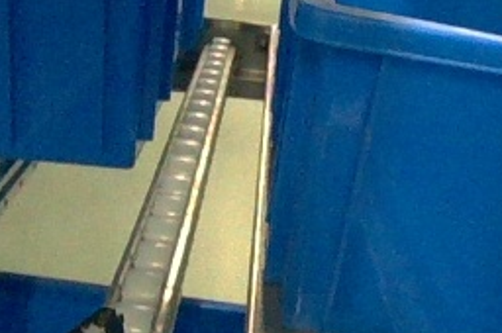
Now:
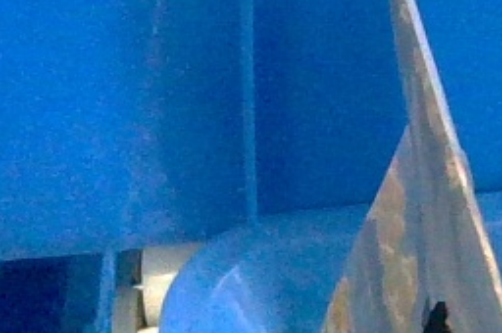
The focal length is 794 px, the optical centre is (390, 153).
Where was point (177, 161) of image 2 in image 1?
[491, 297]
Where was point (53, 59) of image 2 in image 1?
[459, 231]
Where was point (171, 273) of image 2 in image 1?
out of view
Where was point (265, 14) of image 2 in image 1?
out of view
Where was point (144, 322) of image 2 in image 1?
out of view
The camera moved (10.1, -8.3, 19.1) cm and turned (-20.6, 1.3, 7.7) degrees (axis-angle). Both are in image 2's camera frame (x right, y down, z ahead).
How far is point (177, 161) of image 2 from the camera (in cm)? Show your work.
Match in image 1: (491, 297)
Lens distortion: small
Corrected for the turn = (491, 297) rotated by (20.6, -1.3, -7.7) degrees = (472, -4)
Parallax in x = 472 - 177 = 295 px
Pixels from centre = 472 - 390 = 82 px
Depth = (focal length * move right - pixels from centre * move ahead) / parallax = (794 * 10.1 - 82 * 19.1) / 295 = (8019.4 - 1566.2) / 295 = 6453.2 / 295 = 21.9 cm
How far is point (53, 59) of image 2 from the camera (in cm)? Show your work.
Match in image 1: (459, 231)
Lens distortion: small
Corrected for the turn = (459, 231) rotated by (20.6, -1.3, -7.7) degrees = (433, -68)
Parallax in x = 433 - 53 = 380 px
Pixels from centre = 433 - 390 = 43 px
Depth = (focal length * move right - pixels from centre * move ahead) / parallax = (794 * 10.1 - 43 * 19.1) / 380 = (8019.4 - 821.3) / 380 = 7198.1 / 380 = 18.9 cm
